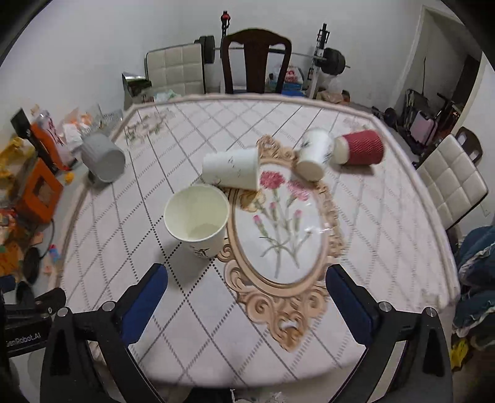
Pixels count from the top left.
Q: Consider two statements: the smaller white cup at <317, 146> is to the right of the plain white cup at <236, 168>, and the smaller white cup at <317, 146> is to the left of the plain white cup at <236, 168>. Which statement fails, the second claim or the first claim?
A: the second claim
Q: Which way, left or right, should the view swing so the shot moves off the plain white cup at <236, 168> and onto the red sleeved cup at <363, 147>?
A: right
